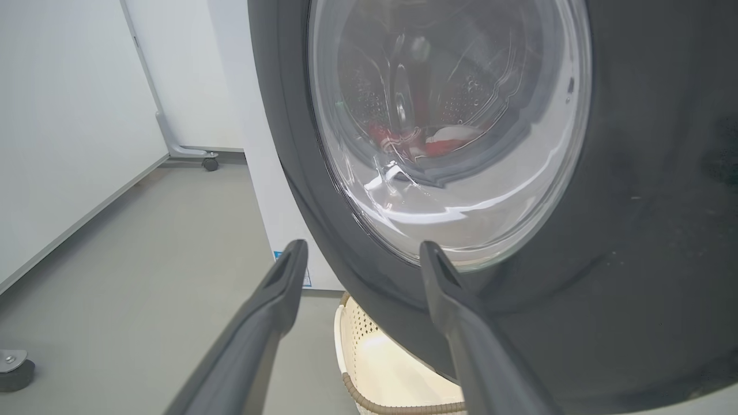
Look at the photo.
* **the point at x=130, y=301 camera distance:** 59.7 cm
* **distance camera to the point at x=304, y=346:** 51.6 cm
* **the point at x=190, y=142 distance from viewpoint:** 107.4 cm
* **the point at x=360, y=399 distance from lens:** 31.4 cm
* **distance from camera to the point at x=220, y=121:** 101.4 cm
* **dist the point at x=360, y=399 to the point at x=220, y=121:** 101.6 cm
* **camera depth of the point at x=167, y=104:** 98.6 cm
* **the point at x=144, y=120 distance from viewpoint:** 94.2 cm
